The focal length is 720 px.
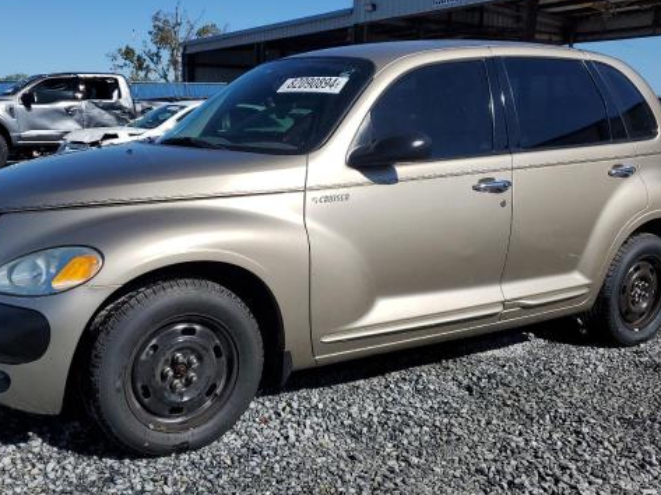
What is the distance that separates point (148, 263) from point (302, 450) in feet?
3.43

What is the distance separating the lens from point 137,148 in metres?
3.61

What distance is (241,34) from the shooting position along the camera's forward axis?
33628 millimetres

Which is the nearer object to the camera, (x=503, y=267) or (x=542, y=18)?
(x=503, y=267)

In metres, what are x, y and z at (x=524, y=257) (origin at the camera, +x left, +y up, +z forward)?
(-1.04, -0.06, 3.94)

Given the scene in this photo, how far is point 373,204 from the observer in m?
3.37

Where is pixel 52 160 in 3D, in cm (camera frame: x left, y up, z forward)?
(134, 42, 344)

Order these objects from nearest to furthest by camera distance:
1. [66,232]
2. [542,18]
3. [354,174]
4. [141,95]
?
[66,232], [354,174], [542,18], [141,95]

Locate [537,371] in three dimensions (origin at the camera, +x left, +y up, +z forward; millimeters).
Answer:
(-1170, -702, 4123)

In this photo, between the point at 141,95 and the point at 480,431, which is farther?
the point at 141,95

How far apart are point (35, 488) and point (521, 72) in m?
3.19

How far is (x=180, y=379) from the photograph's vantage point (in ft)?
9.73

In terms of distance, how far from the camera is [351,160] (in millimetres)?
3321

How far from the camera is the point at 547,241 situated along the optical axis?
4.02m

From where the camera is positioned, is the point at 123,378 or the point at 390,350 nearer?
the point at 123,378

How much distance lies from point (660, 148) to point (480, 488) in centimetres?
277

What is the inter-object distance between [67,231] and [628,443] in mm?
2592

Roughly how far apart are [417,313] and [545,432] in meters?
0.80

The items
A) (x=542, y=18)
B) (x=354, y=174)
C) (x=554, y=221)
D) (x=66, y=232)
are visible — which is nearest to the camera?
(x=66, y=232)

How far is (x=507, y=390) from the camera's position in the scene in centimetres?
382

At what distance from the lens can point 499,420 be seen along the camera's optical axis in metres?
3.46

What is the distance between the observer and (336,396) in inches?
145

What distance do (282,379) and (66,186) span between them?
1282mm
